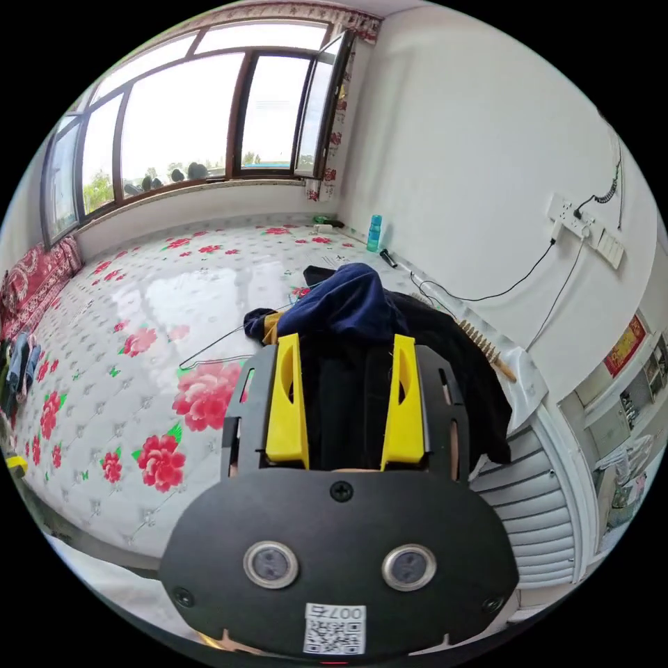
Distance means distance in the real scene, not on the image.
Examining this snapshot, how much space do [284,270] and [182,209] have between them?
1262mm

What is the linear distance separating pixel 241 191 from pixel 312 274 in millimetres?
1253

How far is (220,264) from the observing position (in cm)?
80.7

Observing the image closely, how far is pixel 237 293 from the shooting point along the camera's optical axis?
2.159ft

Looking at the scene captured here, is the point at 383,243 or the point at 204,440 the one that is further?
the point at 383,243

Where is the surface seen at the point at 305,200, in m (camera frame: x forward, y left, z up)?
(1.433, 0.257, 1.233)

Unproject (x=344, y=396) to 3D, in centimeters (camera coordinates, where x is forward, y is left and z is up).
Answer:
(30.5, -1.4, -8.8)

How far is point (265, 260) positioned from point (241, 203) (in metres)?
0.93

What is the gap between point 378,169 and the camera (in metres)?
0.98

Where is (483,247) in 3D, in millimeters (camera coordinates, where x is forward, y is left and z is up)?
(592, -594, 376)

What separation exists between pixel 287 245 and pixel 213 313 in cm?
69.8

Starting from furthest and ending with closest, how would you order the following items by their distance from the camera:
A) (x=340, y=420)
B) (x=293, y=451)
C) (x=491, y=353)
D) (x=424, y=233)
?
(x=424, y=233)
(x=491, y=353)
(x=340, y=420)
(x=293, y=451)

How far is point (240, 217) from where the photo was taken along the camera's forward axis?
4.334 feet

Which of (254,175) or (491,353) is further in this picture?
(254,175)

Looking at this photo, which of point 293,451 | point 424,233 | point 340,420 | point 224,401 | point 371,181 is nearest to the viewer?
point 293,451

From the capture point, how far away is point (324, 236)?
1.27 metres

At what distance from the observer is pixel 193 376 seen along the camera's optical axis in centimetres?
39.8

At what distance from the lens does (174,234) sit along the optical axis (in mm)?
1119

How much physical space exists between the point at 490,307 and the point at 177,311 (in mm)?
1184

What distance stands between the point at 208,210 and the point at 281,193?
62.4cm

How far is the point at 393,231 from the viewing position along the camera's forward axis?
1.04 m

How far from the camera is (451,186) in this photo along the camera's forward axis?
2.022 feet
